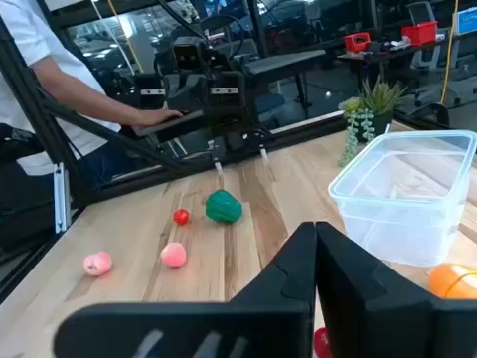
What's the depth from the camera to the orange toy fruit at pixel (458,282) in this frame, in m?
It's 0.25 m away.

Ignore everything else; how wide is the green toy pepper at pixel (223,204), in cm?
roughly 5 cm

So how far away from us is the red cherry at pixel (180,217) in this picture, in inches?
Roughly 20 in from the viewpoint.

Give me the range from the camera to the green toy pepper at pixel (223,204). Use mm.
The green toy pepper at pixel (223,204) sits about 479 mm away.

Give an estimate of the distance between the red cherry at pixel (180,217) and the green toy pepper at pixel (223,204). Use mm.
Close to 86 mm.

